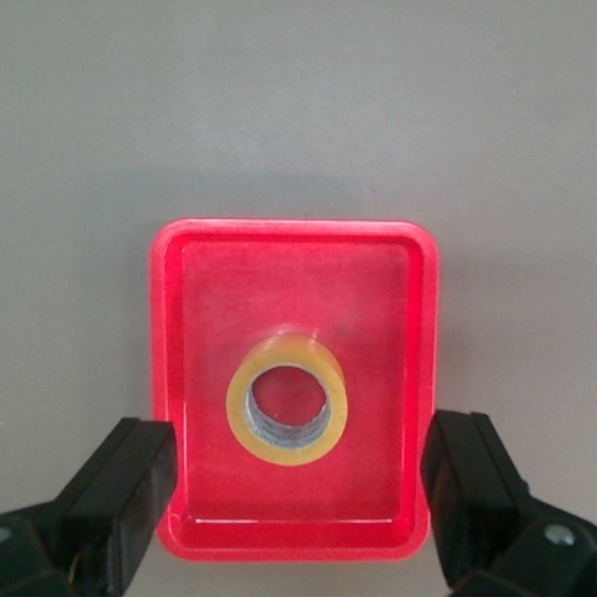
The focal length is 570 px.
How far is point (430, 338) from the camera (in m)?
0.535
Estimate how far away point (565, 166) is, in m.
0.548
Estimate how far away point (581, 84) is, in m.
0.541
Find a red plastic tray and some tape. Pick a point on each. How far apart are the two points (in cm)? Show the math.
Red plastic tray: at (352, 287), depth ≈ 55.4 cm
Tape: at (283, 443), depth ≈ 52.8 cm
Offset in the image plane ≈ 15.7 cm
Depth offset = 55.4 − 52.8 = 2.6 cm
Straight-line distance = √(offset in the image plane² + depth offset²) = √(15.7² + 2.6²) = 15.9 cm
